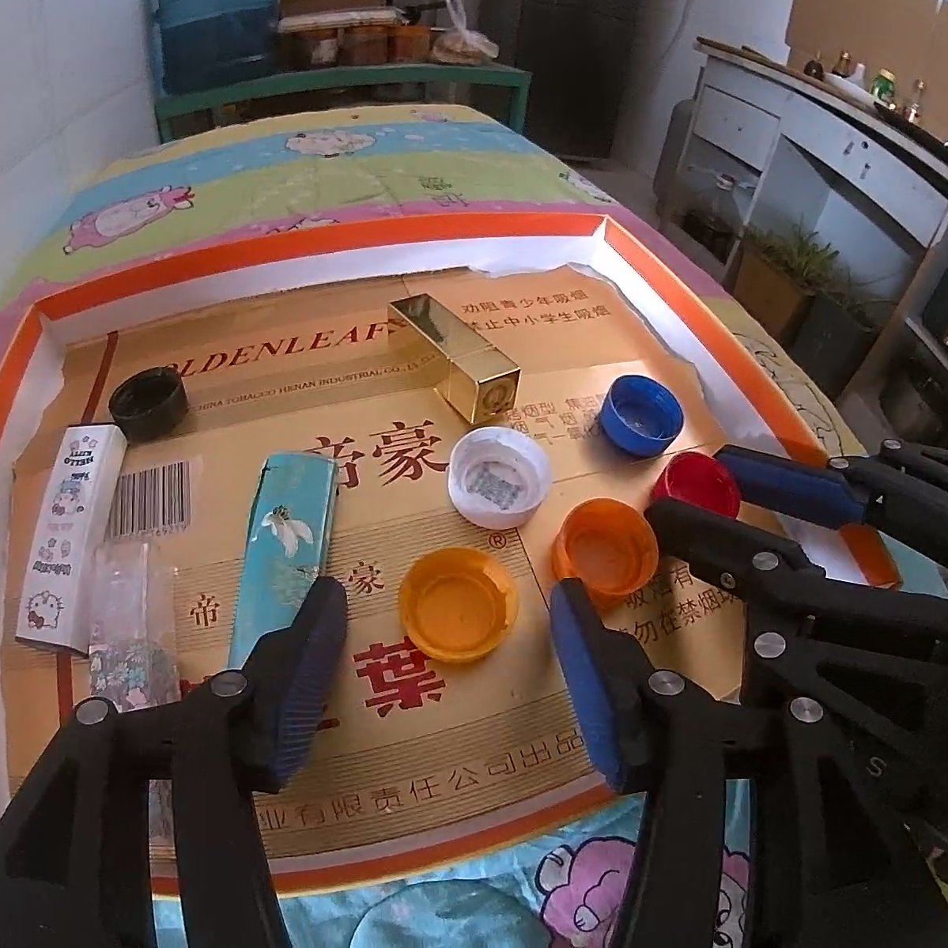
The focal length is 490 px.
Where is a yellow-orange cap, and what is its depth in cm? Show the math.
Position in the image: (459, 605)
Opposite edges: (414, 560), (498, 644)
Apparent span = sqrt((498 - 414)^2 + (644 - 560)^2) = 119 px
True span: about 3.1 cm
Distance = focal length * true span / apparent span = 490 * 3.1 / 119 = 12.8 cm
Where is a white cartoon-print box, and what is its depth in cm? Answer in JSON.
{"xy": [66, 534], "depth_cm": 11.4}
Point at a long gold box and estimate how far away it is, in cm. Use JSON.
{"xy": [458, 368], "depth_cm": 15.6}
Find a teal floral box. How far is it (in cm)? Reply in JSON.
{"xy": [285, 553], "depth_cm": 12.1}
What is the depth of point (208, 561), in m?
0.128
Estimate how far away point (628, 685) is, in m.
0.077
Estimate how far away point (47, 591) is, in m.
0.103
